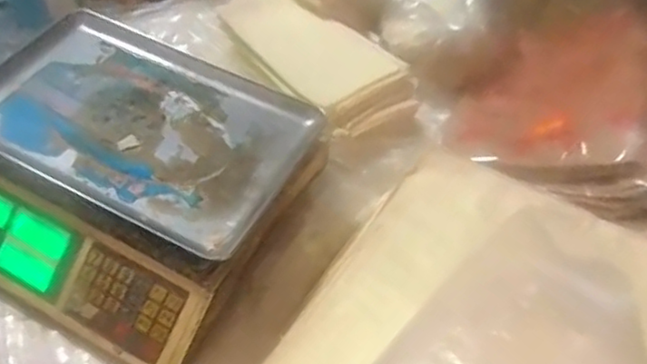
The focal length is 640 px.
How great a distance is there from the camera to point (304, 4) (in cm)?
88.5

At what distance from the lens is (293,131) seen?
67.2 centimetres

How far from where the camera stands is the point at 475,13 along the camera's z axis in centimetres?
85.3

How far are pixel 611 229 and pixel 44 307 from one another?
0.557 meters

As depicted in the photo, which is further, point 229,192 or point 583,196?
point 583,196

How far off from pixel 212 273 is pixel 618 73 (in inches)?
21.16

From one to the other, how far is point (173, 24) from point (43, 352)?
1.690 feet

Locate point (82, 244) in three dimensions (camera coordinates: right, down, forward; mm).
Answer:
(-226, 58, 570)

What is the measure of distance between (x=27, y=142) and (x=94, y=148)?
6.5 cm

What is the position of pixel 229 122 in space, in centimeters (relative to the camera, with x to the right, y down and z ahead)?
(-10.1, -6.1, 67.4)

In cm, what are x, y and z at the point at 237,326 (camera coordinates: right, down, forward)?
(-8.5, 14.1, 61.1)

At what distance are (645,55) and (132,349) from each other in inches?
26.40

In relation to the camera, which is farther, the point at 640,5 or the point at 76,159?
the point at 640,5

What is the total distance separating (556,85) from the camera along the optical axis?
33.04 inches

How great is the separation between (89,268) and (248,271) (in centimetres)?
15.3

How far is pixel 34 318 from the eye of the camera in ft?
1.886

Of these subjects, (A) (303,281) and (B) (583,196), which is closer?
(A) (303,281)

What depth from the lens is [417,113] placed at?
0.840 metres

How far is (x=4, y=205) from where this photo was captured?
592 millimetres

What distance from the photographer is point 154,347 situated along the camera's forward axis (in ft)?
1.821

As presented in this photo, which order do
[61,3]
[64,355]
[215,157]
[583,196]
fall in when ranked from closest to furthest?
[64,355], [215,157], [583,196], [61,3]

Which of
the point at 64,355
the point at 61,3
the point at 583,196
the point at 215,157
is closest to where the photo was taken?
the point at 64,355

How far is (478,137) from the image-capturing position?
0.801 metres
